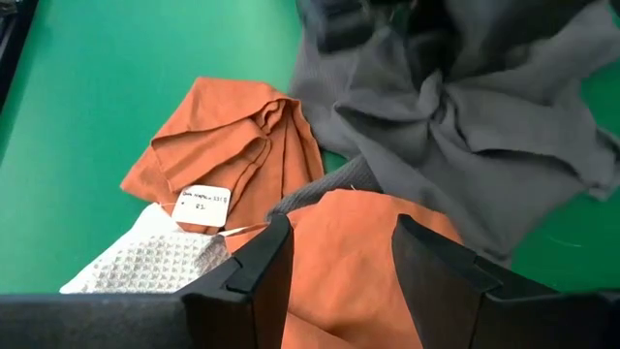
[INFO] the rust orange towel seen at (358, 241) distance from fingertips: 82 millimetres.
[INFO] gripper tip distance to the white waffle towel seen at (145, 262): 221 millimetres.
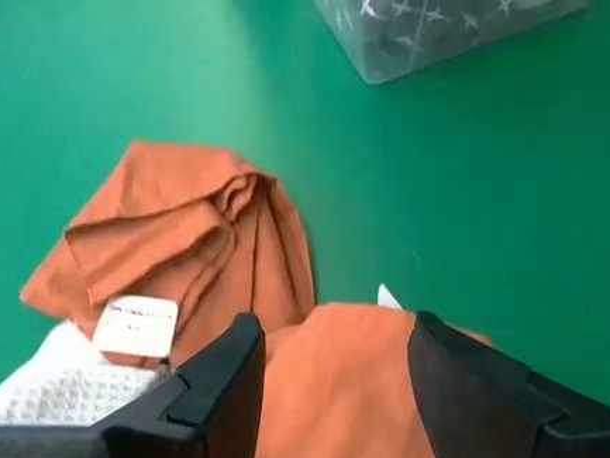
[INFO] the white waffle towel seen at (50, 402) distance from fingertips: 234 millimetres.
